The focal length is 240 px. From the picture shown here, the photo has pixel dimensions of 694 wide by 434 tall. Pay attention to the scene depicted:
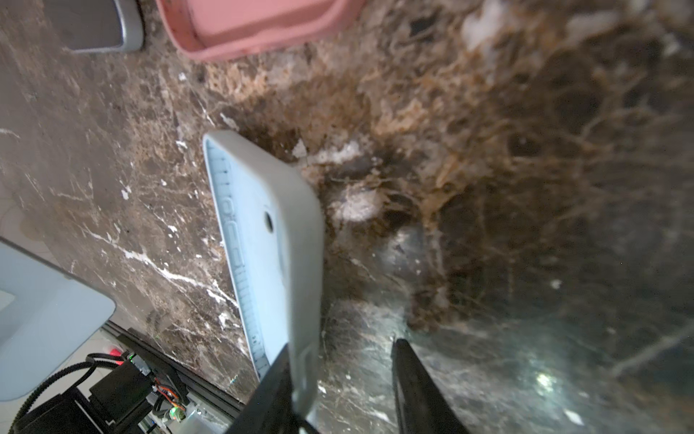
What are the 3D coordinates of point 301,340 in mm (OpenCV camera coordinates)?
(-13, 34, 70)

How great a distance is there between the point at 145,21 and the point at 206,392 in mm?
360

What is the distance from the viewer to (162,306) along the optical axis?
25.3cm

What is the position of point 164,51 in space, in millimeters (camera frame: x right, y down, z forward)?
(-77, -65, 102)

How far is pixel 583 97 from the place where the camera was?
0.162 ft

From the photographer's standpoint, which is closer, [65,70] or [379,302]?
[379,302]

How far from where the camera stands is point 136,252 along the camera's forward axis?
8.80 inches

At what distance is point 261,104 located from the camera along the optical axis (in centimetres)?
8.8

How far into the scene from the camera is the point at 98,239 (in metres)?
0.269

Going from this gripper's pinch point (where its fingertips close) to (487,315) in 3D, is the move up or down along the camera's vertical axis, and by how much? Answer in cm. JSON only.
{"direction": "up", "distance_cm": 2.0}

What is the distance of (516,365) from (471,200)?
0.057 m

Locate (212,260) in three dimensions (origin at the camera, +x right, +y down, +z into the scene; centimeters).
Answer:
(-8.7, 2.7, 15.6)

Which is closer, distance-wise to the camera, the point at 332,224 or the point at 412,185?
the point at 412,185

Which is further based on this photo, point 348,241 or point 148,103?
point 148,103

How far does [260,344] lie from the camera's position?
0.157 meters

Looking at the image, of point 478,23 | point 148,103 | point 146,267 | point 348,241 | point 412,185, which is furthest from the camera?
point 146,267

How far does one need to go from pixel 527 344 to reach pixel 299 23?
0.372 feet

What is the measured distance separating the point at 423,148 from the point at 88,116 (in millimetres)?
218

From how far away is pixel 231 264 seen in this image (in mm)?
126

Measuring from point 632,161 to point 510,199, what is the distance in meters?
0.022

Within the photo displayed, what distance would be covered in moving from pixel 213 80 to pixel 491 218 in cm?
10.9

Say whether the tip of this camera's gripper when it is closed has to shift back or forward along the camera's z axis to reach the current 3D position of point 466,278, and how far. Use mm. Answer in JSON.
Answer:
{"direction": "back", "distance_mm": 17}

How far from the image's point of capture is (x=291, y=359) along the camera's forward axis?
73mm

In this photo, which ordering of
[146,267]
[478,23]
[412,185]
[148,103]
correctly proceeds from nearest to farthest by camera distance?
[478,23], [412,185], [148,103], [146,267]

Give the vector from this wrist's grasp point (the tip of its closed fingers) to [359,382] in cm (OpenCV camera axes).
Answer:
(0.8, 3.4, 3.6)

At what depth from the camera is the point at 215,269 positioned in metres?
0.159

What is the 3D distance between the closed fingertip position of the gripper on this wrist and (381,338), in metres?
0.021
